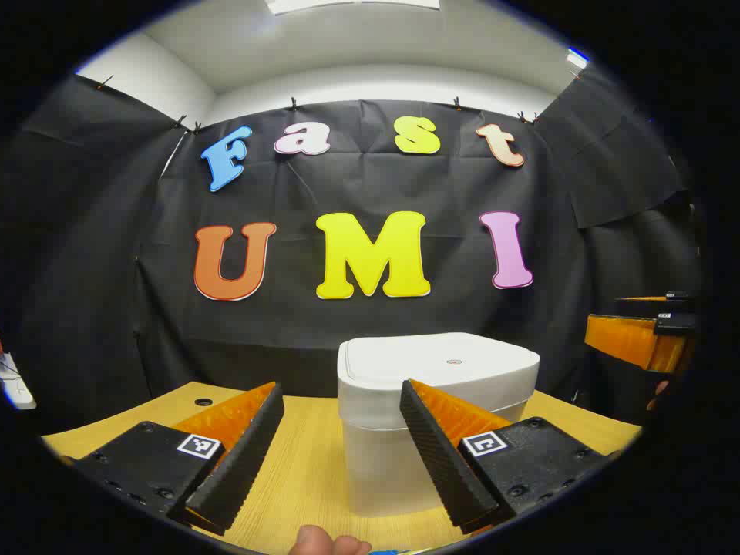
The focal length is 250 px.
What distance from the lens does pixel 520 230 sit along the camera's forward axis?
77.2 cm

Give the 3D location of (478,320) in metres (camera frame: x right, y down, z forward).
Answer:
(0.376, 0.163, 0.779)

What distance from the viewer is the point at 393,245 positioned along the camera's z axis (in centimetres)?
80.2

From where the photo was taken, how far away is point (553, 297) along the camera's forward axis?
677 mm

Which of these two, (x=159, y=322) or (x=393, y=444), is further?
(x=159, y=322)

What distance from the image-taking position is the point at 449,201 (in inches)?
32.81

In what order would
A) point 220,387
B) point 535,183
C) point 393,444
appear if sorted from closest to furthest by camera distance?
1. point 393,444
2. point 220,387
3. point 535,183

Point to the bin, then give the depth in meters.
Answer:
(380, 442), 0.186 meters

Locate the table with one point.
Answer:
(311,469)

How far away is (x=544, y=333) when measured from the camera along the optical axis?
0.668 m

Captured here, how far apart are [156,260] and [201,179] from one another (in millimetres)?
429

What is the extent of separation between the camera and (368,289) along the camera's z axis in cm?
77.8

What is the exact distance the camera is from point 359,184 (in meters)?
0.822

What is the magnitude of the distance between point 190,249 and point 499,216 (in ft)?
3.764

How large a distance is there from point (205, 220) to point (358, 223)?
1.908 ft

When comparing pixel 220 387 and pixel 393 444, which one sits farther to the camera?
pixel 220 387

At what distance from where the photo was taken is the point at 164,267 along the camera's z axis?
0.643m

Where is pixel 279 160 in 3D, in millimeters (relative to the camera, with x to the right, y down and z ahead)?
(-338, -519, 809)

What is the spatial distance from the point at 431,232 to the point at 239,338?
744 millimetres
